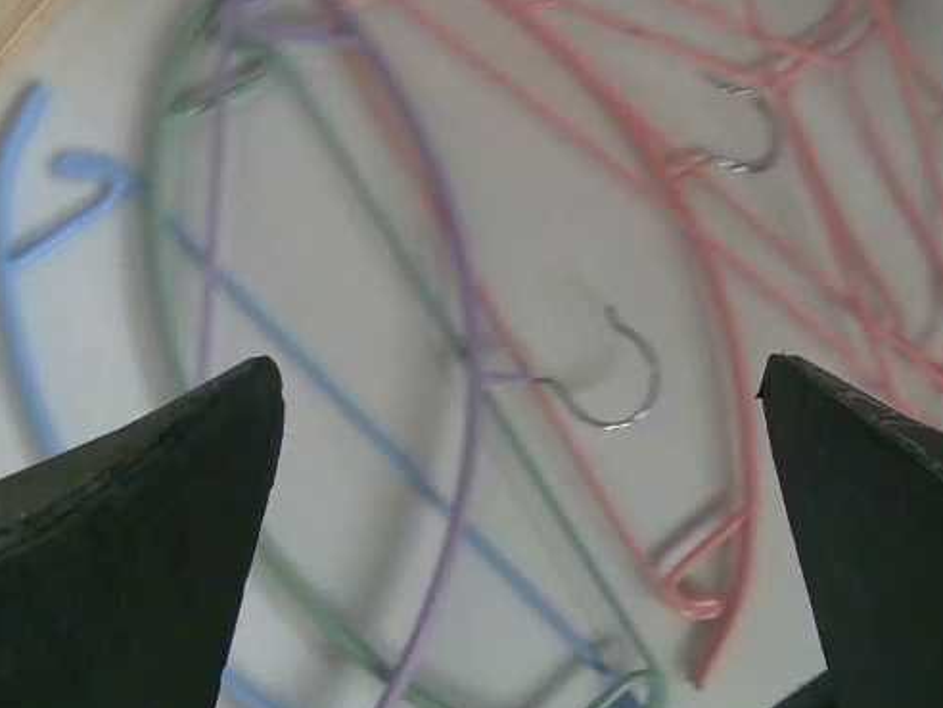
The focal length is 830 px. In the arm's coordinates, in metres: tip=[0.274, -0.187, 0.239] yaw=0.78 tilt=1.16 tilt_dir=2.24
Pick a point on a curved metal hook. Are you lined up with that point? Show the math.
Curved metal hook: pixel (552, 384)
Spot straight below the gripper: (396, 444)
Offset right in the picture: about 0.073 m
Offset up in the picture: about 0.028 m
Picture right, in the arm's axes = (cos(yaw), sin(yaw)) = (cos(0.78), sin(0.78)) = (0.711, 0.703)
Picture up, in the arm's axes = (-sin(yaw), cos(yaw)) = (-0.703, 0.711)
Move = offset right * picture right + offset up * picture up = 0.073 * (0.711, 0.703) + 0.028 * (-0.703, 0.711) = (0.032, 0.071) m
New position = tip + move = (0.274, -0.187) + (0.032, 0.071) = (0.306, -0.116) m
Length of the move = sqrt(0.032^2 + 0.071^2) = 0.078 m
Lined up (within 0.02 m)? 0.078 >= 0.02, so no
